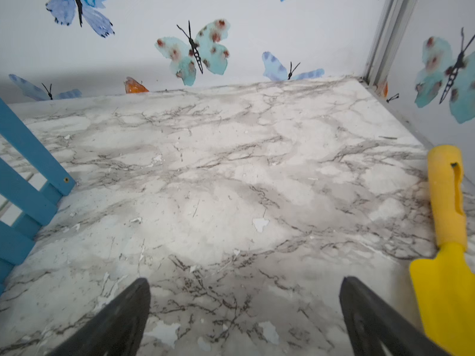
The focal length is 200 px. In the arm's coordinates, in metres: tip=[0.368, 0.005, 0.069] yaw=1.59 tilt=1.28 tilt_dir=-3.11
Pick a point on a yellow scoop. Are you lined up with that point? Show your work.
Yellow scoop: at (471, 315)
Spot straight below the gripper: (246, 325)
Offset right in the picture ≈ 0.144 m
Offset up in the picture ≈ 0.002 m
Picture right, in the arm's axes = (cos(yaw), sin(yaw)) = (cos(1.59), sin(1.59)) = (-0.019, 1.000)
Picture up, in the arm's axes = (-sin(yaw), cos(yaw)) = (-1.000, -0.019)
Move = offset right × picture right + offset up × picture up = 0.144 × (-0.019, 1.000) + 0.002 × (-1.000, -0.019) = (-0.005, 0.144) m
Target = tip + move = (0.368, 0.005) + (-0.005, 0.144) = (0.363, 0.149) m
Length of the move = √((-0.005)² + 0.144²) = 0.144 m
Lined up (within 0.02 m)? 0.144 ≥ 0.02, so no
